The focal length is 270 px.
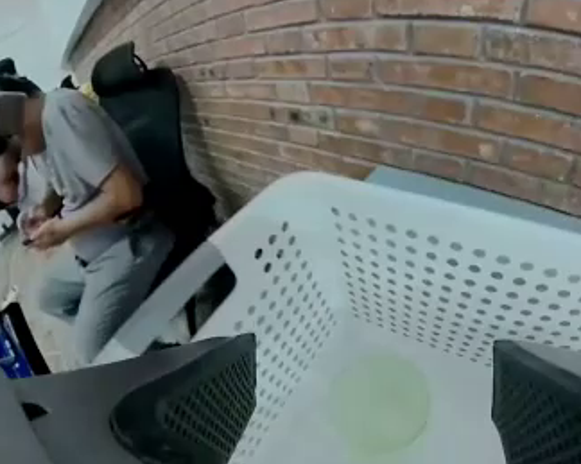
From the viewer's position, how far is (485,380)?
220 millimetres

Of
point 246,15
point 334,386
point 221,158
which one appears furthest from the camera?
point 221,158

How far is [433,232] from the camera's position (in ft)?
0.528

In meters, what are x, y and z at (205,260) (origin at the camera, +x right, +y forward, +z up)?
(-0.055, 0.179, -0.018)

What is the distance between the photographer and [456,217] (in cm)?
14.4

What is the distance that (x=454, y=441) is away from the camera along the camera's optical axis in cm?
20.4

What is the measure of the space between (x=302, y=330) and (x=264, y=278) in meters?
0.090

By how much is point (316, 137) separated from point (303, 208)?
0.514 m

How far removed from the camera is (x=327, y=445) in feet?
0.840

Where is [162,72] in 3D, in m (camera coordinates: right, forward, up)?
(-0.522, 0.954, 0.594)

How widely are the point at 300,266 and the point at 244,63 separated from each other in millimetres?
673

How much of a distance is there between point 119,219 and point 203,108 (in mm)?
501

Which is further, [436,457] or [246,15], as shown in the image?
[246,15]

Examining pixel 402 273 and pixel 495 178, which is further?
pixel 495 178

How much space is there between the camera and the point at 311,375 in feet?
0.995

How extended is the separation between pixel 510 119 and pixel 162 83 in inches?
44.14

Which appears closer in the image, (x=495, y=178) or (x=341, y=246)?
(x=341, y=246)

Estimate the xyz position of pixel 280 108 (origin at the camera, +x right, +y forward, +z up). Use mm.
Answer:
(-37, 700, 330)

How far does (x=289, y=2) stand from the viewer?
46.9 cm

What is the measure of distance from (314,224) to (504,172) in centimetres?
39.9

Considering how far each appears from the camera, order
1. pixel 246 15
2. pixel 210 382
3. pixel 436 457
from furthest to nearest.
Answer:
pixel 246 15
pixel 436 457
pixel 210 382

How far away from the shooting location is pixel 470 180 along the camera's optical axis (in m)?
0.440

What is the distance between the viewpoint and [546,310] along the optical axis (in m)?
0.133
